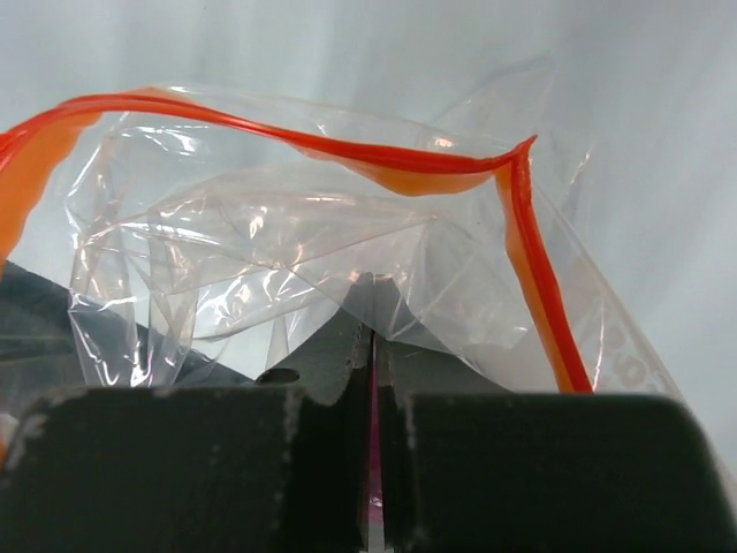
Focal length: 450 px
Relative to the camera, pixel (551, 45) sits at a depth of 17 centimetres.
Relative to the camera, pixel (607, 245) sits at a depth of 19 centimetres.
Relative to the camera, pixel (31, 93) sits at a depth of 24 centimetres.
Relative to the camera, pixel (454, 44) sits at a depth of 18 centimetres.
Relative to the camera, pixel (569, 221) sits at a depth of 19 centimetres.
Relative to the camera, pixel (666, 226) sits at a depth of 18 centimetres.
